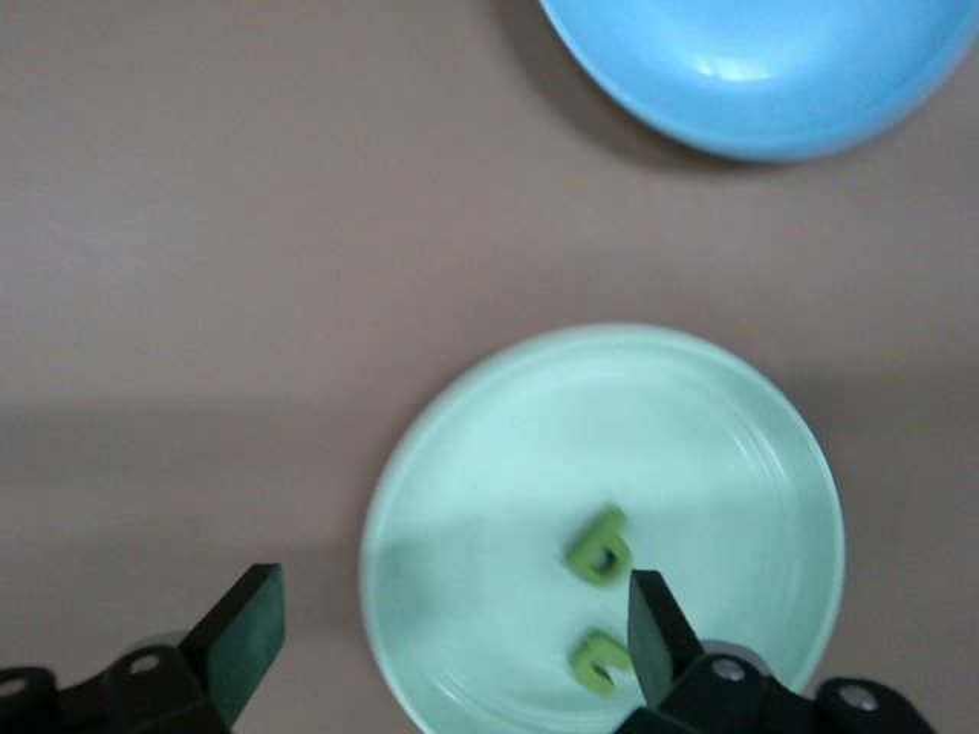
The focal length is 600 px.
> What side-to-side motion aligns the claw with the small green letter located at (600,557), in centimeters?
5.5 centimeters right to line up with the small green letter located at (600,557).
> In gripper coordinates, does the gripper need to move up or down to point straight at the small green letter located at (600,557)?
In gripper coordinates, pointing straight at the small green letter located at (600,557) requires the gripper to move down.
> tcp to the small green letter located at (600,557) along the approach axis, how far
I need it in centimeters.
About 8.4 centimeters along the axis.
